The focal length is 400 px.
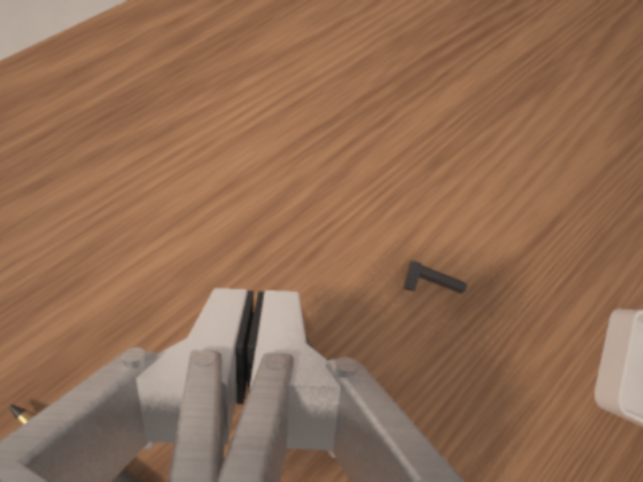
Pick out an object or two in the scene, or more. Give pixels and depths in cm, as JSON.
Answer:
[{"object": "hex key", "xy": [432, 277], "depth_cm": 24.9}]

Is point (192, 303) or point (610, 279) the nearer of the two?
point (192, 303)

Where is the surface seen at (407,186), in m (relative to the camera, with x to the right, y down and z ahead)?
(0.054, -0.034, 0.258)

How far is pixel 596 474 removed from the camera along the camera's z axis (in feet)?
0.96

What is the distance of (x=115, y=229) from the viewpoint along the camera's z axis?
0.19 m

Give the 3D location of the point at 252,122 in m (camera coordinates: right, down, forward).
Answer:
(-0.039, -0.066, 0.223)

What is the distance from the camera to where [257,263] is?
0.22 m

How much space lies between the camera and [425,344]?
0.25 metres

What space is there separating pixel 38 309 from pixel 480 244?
25.6cm

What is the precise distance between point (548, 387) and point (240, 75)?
28.3 cm

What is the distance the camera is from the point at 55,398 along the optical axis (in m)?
0.17

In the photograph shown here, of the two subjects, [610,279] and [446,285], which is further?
[610,279]

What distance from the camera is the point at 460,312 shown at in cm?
26.3

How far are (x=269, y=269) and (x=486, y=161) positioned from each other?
6.70 inches

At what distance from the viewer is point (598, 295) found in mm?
311

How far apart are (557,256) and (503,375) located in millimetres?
96

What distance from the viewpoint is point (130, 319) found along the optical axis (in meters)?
0.19
